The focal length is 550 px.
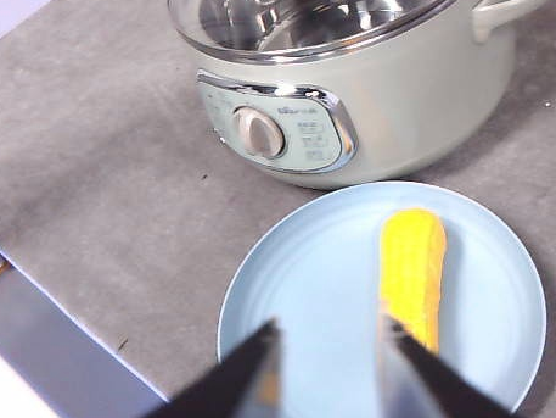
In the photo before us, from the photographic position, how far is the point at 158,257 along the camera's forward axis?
0.44 metres

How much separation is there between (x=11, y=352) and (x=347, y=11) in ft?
1.28

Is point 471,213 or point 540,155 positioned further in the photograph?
point 540,155

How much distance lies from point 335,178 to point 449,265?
0.330 ft

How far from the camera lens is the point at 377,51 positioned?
314 millimetres

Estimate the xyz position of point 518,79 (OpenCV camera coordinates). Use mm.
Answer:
(196, -105, 435)

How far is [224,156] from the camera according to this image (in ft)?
1.62

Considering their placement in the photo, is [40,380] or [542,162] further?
[40,380]

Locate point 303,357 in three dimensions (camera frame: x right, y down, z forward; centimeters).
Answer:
(1.6, 9.3, 34.2)

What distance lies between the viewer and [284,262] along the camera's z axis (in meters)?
0.39

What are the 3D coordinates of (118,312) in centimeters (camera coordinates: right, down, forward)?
(-11.8, 7.7, 42.2)

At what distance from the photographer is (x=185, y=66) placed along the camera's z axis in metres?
0.61

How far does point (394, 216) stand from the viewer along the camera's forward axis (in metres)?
0.35

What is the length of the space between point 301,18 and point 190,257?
227mm

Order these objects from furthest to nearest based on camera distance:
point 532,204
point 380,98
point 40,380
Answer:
point 40,380 > point 532,204 > point 380,98

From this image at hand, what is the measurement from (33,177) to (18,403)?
235mm

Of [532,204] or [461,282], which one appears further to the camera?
[532,204]

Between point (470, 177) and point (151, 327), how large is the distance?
0.838 ft

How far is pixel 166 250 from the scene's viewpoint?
44.6 centimetres

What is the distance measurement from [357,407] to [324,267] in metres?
0.10

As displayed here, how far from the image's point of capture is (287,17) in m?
0.48

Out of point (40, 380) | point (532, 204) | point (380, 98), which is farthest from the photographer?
point (40, 380)

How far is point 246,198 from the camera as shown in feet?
1.49
